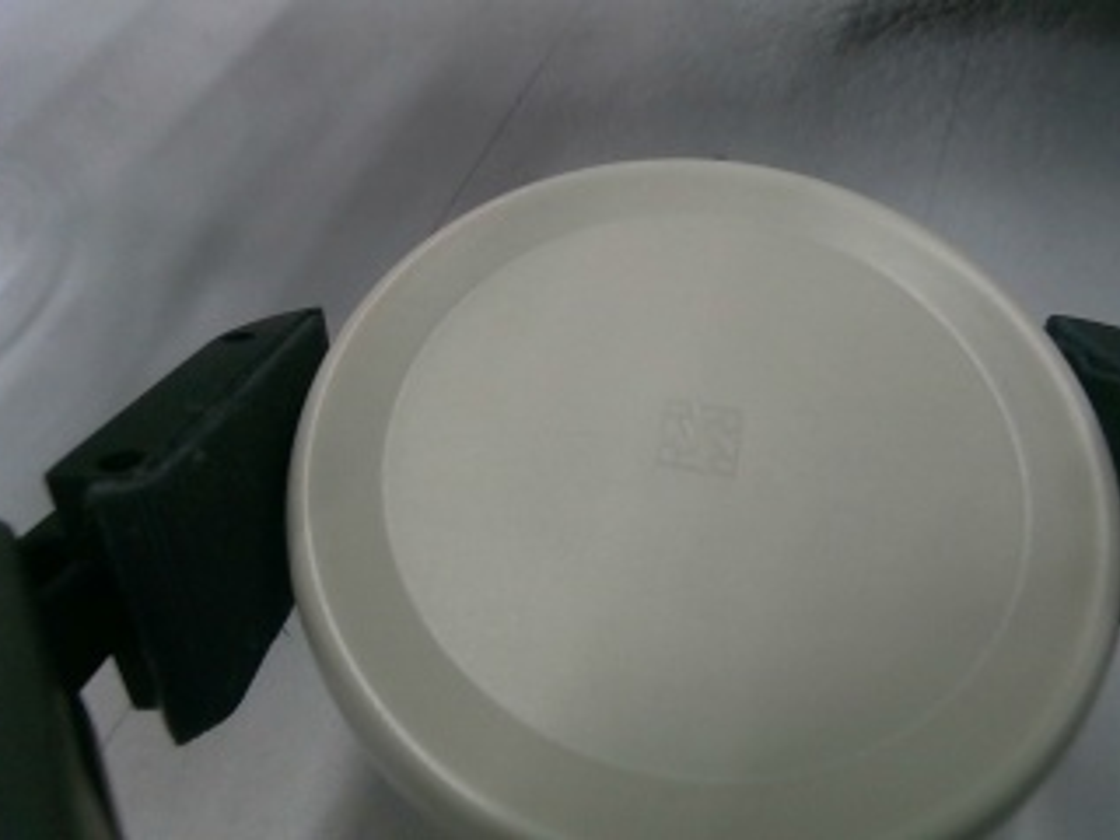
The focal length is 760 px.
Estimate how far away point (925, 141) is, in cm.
16.8
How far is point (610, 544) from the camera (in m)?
0.070
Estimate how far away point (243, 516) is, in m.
0.072
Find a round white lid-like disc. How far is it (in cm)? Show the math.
Pixel: (701, 516)
Edges: (292, 500), (1114, 500)
Size in pixels = 1114 - 292 = 822 px
Physical size ≈ 7.7 cm
Depth = focal length × physical size / size in pixels = 760 × 7.7 / 822 = 7.1 cm
